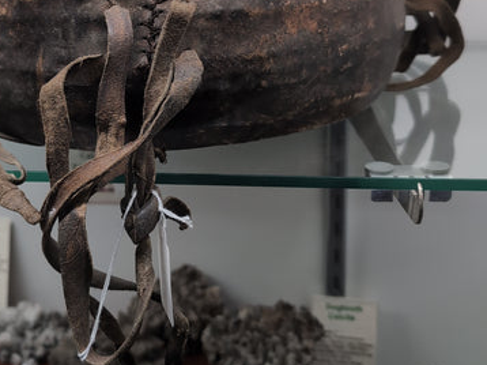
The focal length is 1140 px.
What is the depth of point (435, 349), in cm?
109.8
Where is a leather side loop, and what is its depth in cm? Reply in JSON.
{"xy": [429, 19], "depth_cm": 90.2}
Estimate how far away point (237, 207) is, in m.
1.083
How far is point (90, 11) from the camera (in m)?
0.705
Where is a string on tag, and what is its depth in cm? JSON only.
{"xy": [106, 282], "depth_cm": 67.5}
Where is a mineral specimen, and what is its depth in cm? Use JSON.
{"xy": [261, 349], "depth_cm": 99.4}
